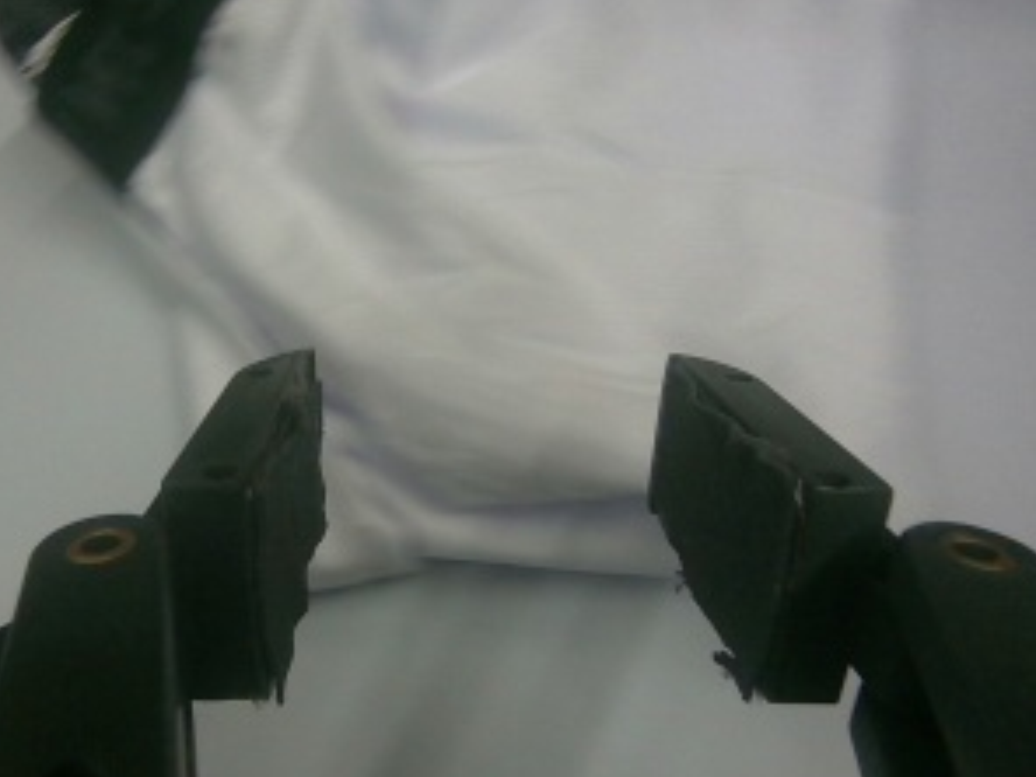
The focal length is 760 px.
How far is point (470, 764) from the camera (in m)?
0.165
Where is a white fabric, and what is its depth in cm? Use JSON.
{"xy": [498, 190], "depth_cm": 21.7}
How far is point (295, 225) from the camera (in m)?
0.207
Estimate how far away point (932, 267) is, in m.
0.204
